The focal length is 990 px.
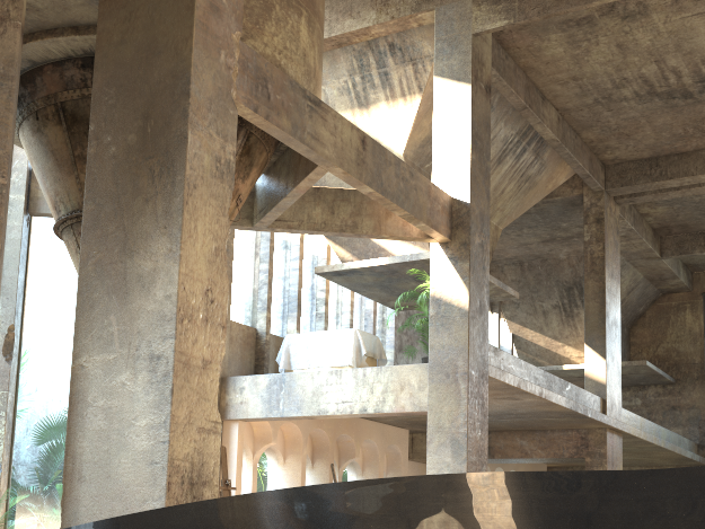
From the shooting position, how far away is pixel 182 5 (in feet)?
27.0

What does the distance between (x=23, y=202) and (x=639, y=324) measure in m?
20.6

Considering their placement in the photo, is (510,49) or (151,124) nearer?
(151,124)

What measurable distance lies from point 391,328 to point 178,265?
47.1ft

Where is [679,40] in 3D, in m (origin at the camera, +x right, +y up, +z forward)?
(5.10, 3.46, 16.26)

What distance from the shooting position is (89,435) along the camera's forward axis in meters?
7.63

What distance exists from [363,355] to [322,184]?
3.44m

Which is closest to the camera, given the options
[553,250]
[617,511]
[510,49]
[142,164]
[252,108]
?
[617,511]

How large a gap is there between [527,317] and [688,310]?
5001 millimetres

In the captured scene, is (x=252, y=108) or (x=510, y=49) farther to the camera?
(x=510, y=49)

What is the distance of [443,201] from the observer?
46.6ft

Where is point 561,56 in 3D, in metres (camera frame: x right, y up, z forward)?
(3.39, 3.35, 16.86)

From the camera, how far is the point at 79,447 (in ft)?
25.1

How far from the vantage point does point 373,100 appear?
1679 centimetres

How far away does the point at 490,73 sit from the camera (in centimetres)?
1547

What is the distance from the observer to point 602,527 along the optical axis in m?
0.88

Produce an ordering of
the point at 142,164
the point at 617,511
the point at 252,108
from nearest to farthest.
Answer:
the point at 617,511, the point at 142,164, the point at 252,108

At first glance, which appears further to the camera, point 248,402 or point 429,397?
point 248,402

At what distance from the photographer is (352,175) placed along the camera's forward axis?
11947 mm

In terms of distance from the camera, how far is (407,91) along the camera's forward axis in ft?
54.1

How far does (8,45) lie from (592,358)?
1475 cm

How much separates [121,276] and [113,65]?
1.87m

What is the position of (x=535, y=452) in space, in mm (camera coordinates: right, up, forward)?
(3786, -3896, 20382)
